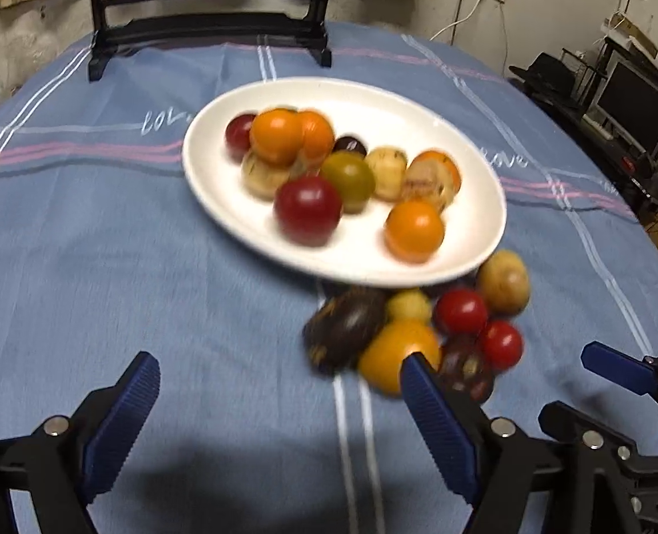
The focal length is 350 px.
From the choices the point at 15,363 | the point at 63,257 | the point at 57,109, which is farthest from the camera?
the point at 57,109

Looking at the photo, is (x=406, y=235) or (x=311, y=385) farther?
(x=406, y=235)

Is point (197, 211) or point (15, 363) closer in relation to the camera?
point (15, 363)

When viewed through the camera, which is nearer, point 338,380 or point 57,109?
point 338,380

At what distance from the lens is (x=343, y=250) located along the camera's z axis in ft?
0.745

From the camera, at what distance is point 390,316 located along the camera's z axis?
19.5 centimetres

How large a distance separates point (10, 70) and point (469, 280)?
1516 millimetres

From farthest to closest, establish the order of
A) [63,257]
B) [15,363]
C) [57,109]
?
1. [57,109]
2. [63,257]
3. [15,363]

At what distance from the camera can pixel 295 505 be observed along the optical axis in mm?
133

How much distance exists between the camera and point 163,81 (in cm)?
34.0

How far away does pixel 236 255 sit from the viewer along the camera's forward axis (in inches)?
8.28

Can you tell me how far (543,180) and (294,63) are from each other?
0.374m

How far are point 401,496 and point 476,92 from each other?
55.9 centimetres

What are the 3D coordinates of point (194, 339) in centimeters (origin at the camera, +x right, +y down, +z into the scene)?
(-7.0, 3.9, 17.2)

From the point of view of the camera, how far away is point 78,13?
0.701 m

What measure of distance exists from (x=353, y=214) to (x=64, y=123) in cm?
30.8

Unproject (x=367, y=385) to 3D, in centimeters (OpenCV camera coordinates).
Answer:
(2.1, 6.2, 17.7)

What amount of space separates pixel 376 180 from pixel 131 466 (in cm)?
23.4

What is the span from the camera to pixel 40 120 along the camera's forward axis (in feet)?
0.848

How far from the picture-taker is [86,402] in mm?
72

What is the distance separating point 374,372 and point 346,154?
14.5cm

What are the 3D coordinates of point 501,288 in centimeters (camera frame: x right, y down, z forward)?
(10.8, 1.4, 20.0)

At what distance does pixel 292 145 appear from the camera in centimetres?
20.9
